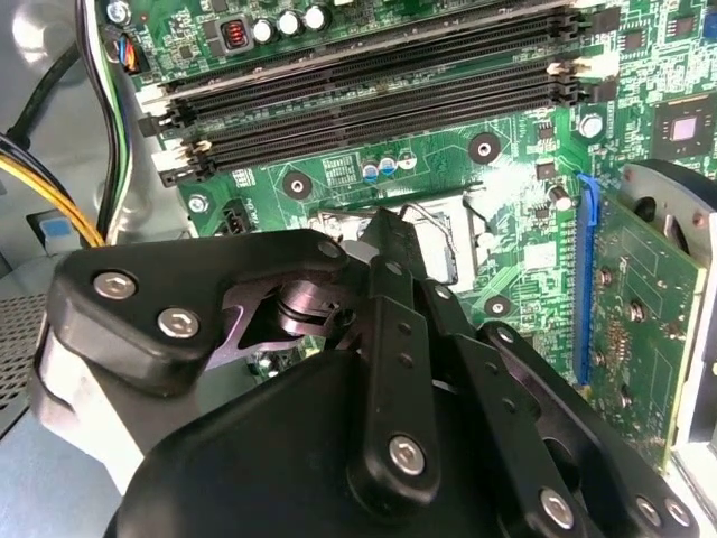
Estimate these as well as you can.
What's the depth to pixel (511, 271) (cm)? 19.6
between pixel (276, 360) and pixel (468, 250) which is further from camera pixel (276, 360)
If you measured straight from pixel (276, 360) to pixel (380, 270) with a ruler, what would you get (cm)? 12.5
Which one is closer to the lens, pixel (198, 362) or pixel (687, 62), in this image? pixel (198, 362)
How much is the distance from pixel (468, 250) to pixel (613, 184) (cm)? 6.1
From where the camera is, is pixel (380, 270) the more distant one compared to pixel (613, 184)? Yes or no? no
